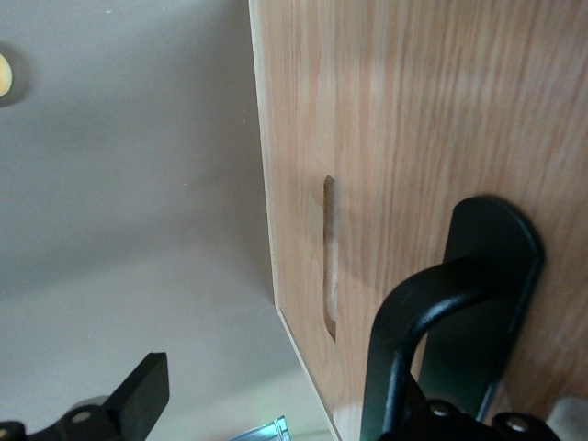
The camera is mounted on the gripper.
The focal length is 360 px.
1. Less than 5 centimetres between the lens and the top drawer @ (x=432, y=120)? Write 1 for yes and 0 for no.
0
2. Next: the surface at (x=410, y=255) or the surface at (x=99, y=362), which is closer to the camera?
The surface at (x=410, y=255) is closest.
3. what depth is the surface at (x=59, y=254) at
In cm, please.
Its depth is about 31.5 centimetres.
